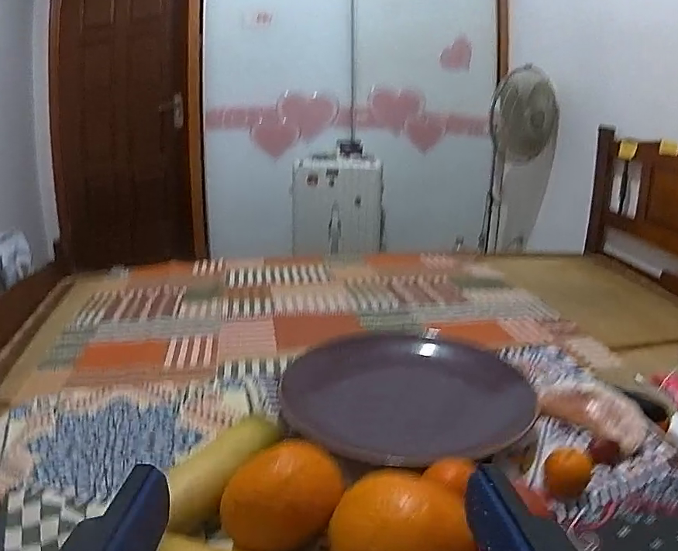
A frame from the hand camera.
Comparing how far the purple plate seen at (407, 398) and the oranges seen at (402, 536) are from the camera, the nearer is the oranges.
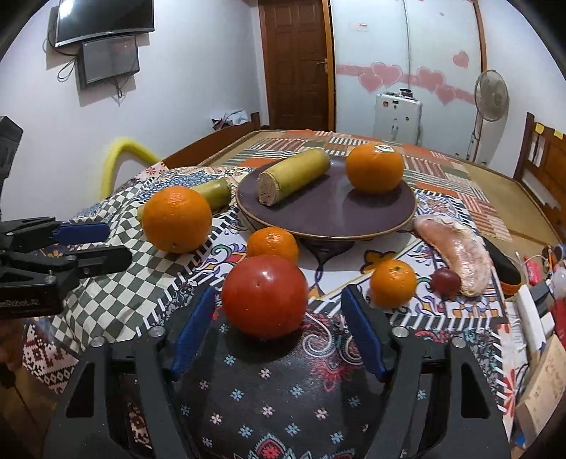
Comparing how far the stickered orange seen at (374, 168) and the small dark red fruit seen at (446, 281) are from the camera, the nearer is the small dark red fruit.
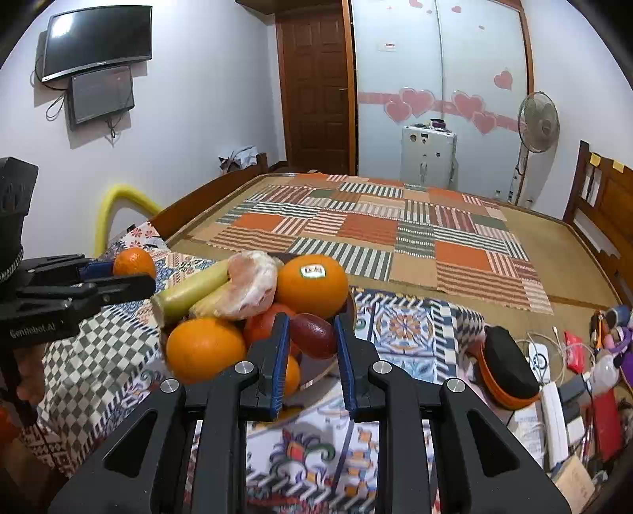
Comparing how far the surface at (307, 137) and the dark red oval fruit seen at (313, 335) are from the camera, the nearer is the dark red oval fruit seen at (313, 335).
